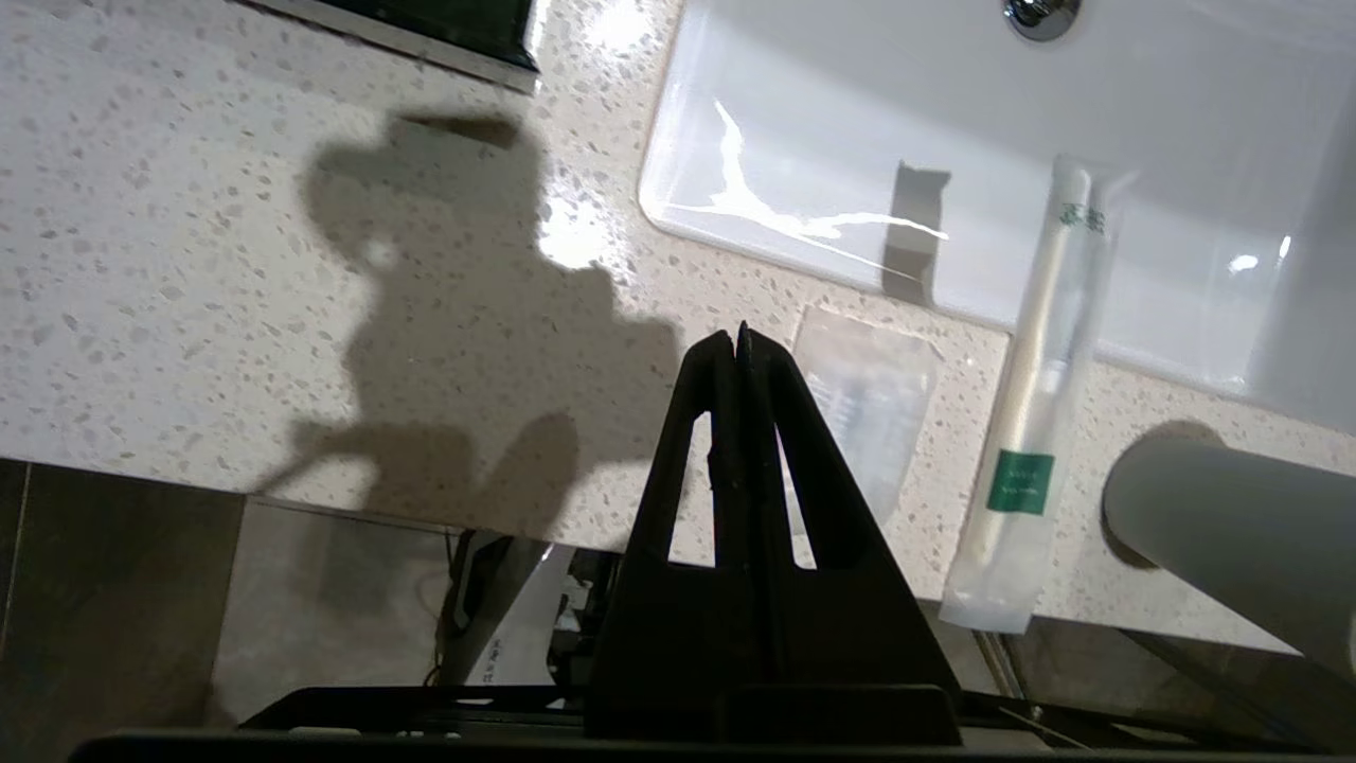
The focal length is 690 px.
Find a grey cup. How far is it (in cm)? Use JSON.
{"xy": [1239, 530], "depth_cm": 26.9}
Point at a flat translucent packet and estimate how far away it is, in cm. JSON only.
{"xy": [869, 409], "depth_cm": 29.2}
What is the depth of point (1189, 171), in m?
0.461
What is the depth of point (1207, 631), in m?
0.372
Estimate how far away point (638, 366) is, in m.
0.270
